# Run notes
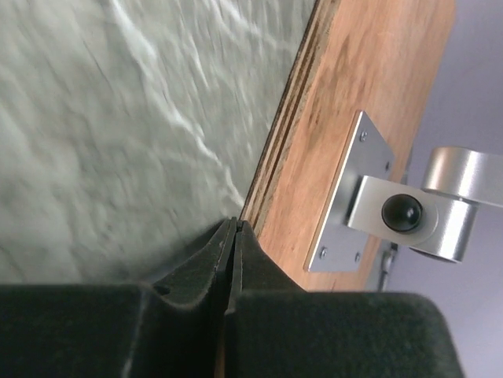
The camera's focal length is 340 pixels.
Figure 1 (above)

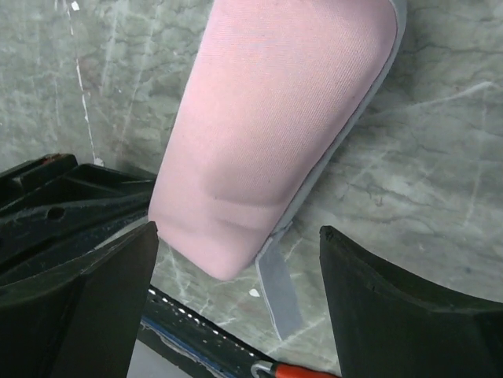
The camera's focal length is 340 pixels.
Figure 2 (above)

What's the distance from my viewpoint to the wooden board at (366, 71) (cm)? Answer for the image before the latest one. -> 21.1 centimeters
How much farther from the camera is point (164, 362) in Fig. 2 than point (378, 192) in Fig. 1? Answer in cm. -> 20.5 centimeters
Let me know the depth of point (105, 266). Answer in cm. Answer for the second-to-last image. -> 10.6 centimeters
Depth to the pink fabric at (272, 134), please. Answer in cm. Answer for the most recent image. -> 13.6 centimeters
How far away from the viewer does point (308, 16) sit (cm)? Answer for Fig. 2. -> 11.0 centimeters
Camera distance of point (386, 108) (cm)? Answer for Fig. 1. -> 25.6 centimeters
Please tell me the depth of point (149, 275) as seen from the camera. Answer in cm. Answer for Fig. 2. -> 13.8 centimeters
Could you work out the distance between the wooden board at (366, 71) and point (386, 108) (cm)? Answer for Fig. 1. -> 5.5 centimeters
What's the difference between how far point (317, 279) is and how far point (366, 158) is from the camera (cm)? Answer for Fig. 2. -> 5.7 centimeters
